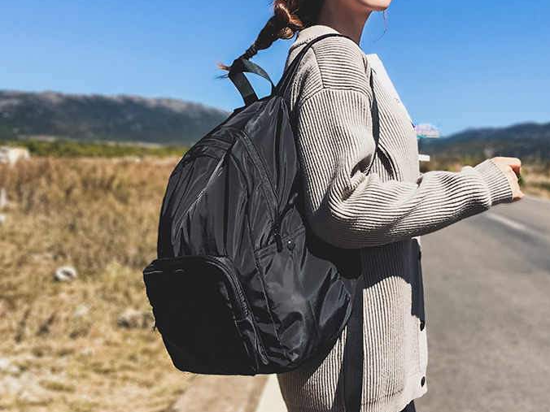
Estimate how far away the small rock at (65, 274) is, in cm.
694.1
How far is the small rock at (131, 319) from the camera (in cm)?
569.5
